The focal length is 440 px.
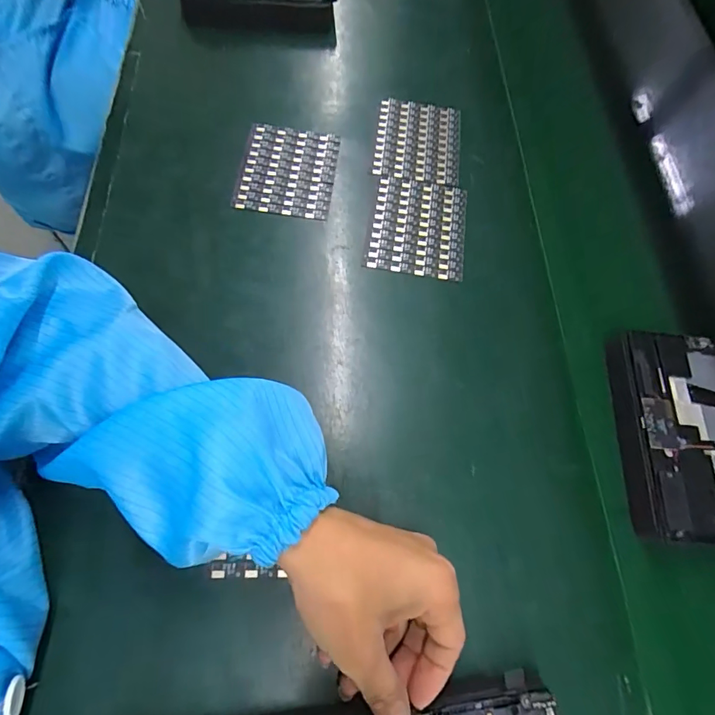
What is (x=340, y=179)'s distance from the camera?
40.3 cm

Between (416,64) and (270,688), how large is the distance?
598 millimetres

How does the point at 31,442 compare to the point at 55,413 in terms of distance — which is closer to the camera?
the point at 55,413

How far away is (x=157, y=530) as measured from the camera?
0.219m

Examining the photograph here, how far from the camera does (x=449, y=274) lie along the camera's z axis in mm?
369

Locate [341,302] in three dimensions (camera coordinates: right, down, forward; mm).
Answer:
(-12, -44, 353)

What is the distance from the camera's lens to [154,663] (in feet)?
0.869

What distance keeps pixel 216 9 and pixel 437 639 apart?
620 mm

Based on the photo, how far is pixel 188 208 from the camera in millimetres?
373

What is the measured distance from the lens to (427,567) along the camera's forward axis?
22.1 cm

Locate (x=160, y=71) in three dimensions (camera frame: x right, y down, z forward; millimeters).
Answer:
(-238, -345, 531)

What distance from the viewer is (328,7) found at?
1.616ft

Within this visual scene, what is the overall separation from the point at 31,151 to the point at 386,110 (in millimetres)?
500

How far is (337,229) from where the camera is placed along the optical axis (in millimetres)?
380

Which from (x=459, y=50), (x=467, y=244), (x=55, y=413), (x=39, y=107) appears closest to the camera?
(x=55, y=413)

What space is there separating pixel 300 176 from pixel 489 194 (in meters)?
0.176

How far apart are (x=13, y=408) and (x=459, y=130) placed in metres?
0.442

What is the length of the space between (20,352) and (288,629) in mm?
222

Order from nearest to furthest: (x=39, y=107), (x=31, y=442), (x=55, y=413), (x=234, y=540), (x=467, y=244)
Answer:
1. (x=234, y=540)
2. (x=55, y=413)
3. (x=31, y=442)
4. (x=467, y=244)
5. (x=39, y=107)

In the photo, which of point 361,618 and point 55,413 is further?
point 55,413

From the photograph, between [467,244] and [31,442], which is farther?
[467,244]

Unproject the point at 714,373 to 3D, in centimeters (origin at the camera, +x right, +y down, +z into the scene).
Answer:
(27.4, 1.2, 33.8)

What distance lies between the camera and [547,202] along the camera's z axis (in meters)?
1.069
